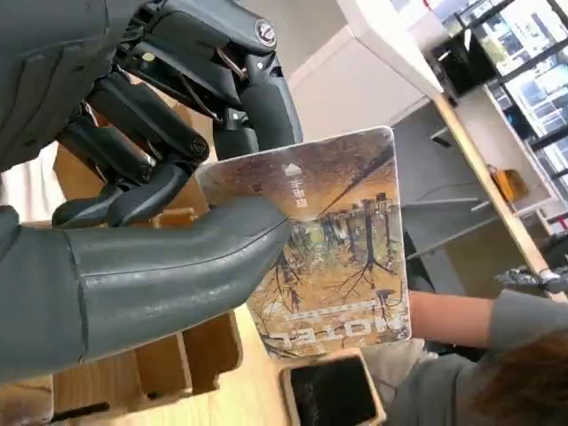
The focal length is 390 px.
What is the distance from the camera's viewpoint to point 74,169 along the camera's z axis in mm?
251

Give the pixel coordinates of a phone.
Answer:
(332, 390)

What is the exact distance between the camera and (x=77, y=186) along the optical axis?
0.252m

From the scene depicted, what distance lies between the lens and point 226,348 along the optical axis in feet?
0.721

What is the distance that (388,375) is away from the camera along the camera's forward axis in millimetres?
752

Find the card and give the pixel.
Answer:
(332, 257)

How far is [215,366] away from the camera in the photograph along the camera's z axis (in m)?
0.223

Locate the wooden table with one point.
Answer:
(252, 394)

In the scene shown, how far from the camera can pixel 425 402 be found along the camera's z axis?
685mm

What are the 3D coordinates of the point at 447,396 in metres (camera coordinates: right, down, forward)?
(0.276, 0.310, 0.668)

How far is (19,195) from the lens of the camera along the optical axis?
228 mm

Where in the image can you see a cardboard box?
[182, 351]

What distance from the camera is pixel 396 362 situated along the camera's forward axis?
77.5cm
